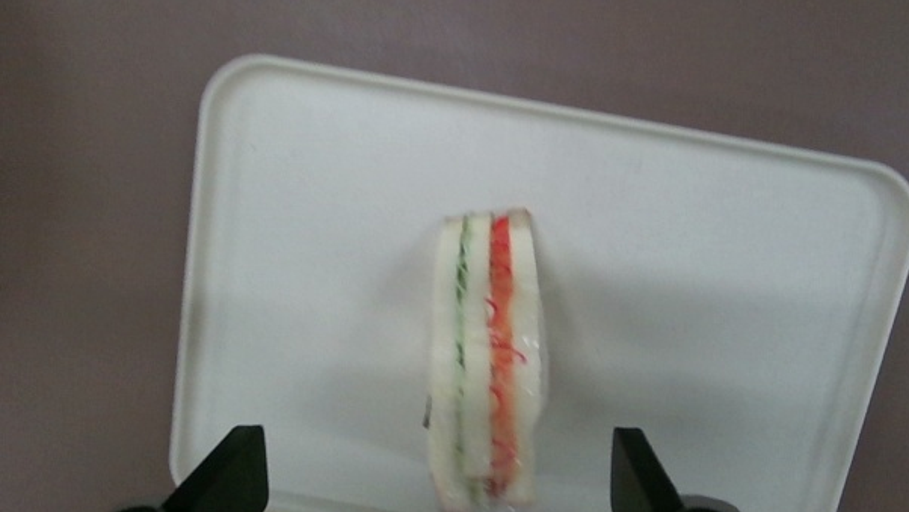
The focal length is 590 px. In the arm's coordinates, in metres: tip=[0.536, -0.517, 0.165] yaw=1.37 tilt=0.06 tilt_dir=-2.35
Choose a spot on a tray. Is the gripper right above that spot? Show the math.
Tray: pixel (711, 256)
Where the gripper would land: (472, 329)
Error right in the picture ≈ 0.126 m
Error up in the picture ≈ 0.027 m
Picture right, in the arm's axes = (cos(yaw), sin(yaw)) = (cos(1.37), sin(1.37)) = (0.199, 0.980)
Picture up, in the arm's axes = (-sin(yaw), cos(yaw)) = (-0.980, 0.199)
Move = error right · picture right + error up · picture up = 0.126 · (0.199, 0.980) + 0.027 · (-0.980, 0.199) = (-0.001, 0.129) m
Target = tip + move = (0.536, -0.517) + (-0.001, 0.129) = (0.535, -0.388) m
Length of the move = √((-0.001)² + 0.129²) = 0.129 m
Lined up (within 0.02 m)? 0.129 ≥ 0.02, so no
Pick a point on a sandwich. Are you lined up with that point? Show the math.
Sandwich: pixel (486, 361)
Where the gripper would land: (472, 329)
Error right in the picture ≈ 0.007 m
Error up in the picture ≈ -0.012 m
Picture right, in the arm's axes = (cos(yaw), sin(yaw)) = (cos(1.37), sin(1.37)) = (0.199, 0.980)
Picture up, in the arm's axes = (-sin(yaw), cos(yaw)) = (-0.980, 0.199)
Move = error right · picture right + error up · picture up = 0.007 · (0.199, 0.980) + (-0.012) · (-0.980, 0.199) = (0.013, 0.004) m
Target = tip + move = (0.536, -0.517) + (0.013, 0.004) = (0.549, -0.513) m
Length of the move = √(0.013² + 0.004²) = 0.014 m
Lined up (within 0.02 m)? 0.014 < 0.02, so yes
